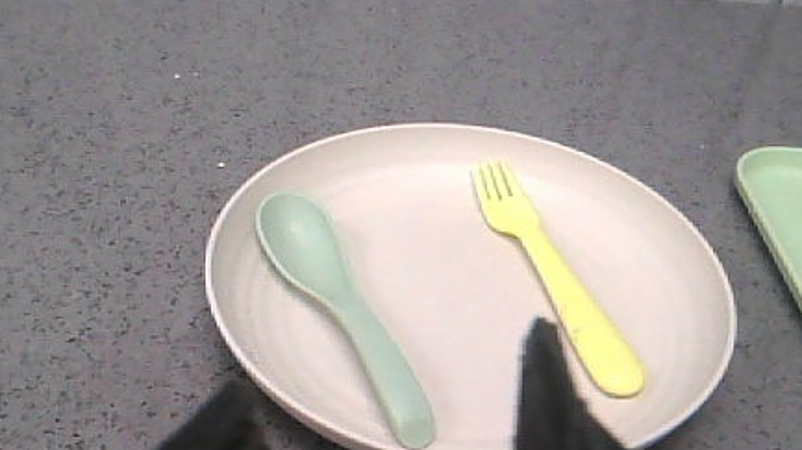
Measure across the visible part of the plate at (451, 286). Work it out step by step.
Real span: about 21.6 cm
Edge pixels: (210, 302), (732, 302)
Span in the image = 732 - 210 = 522 px
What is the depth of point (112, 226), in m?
0.437
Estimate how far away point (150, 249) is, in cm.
42.6
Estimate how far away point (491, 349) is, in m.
0.389
